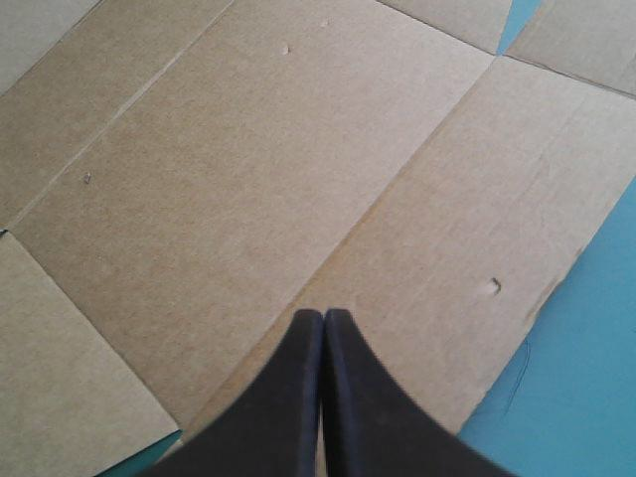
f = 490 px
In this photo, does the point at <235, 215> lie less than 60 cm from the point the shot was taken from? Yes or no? Yes.
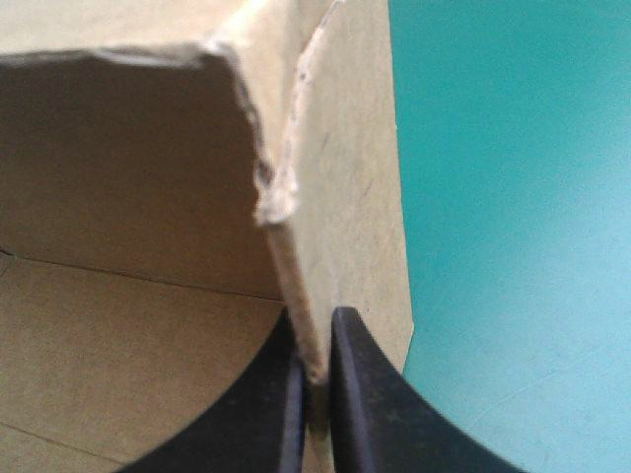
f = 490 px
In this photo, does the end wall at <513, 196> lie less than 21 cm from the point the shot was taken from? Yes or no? No.
